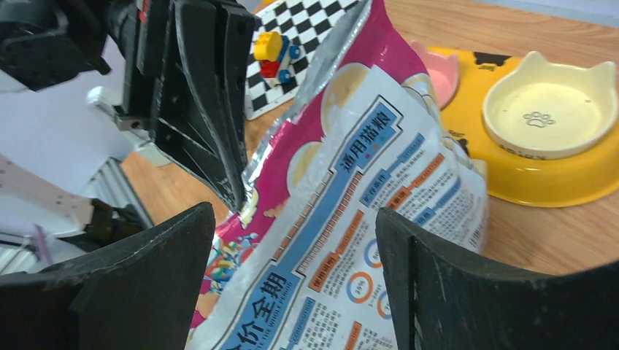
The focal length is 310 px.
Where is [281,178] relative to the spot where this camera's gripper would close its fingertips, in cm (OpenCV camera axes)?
(-1.0, -1.5, 4.8)

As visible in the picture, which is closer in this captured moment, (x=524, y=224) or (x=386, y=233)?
(x=386, y=233)

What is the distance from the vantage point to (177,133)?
0.700 feet

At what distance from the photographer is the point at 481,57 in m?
0.446

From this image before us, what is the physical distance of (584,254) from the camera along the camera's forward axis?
340 millimetres

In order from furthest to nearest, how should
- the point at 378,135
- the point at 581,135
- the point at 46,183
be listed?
the point at 46,183 > the point at 581,135 > the point at 378,135

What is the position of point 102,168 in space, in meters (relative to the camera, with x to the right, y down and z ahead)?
(-0.551, -0.012, 0.841)

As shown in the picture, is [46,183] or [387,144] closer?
[387,144]

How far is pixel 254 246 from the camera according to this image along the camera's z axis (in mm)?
200

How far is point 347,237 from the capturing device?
0.234 metres

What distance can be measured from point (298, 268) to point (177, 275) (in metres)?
0.123

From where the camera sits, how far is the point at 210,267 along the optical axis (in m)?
0.191

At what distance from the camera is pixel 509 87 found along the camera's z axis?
409 mm

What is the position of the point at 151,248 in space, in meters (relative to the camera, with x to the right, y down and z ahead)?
(-0.047, 0.023, 0.094)

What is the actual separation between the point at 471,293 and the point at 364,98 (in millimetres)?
174

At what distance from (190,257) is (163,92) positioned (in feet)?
0.391

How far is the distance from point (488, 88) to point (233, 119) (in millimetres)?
378

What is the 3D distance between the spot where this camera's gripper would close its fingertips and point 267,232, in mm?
59

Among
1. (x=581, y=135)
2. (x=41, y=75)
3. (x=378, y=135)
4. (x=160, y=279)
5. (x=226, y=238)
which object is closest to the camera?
(x=160, y=279)

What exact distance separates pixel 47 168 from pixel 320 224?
84.9 centimetres

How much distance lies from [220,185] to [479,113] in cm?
36.5

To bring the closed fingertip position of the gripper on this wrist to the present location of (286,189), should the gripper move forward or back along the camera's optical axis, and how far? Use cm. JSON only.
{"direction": "forward", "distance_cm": 5.2}

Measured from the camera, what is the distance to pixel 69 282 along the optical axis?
2.39 inches

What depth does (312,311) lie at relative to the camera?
223 millimetres

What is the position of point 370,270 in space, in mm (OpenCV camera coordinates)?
(51, 78, 250)

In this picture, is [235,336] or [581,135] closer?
[235,336]

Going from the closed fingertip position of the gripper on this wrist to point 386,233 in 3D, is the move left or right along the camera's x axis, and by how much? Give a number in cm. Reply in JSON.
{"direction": "right", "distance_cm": 3.8}
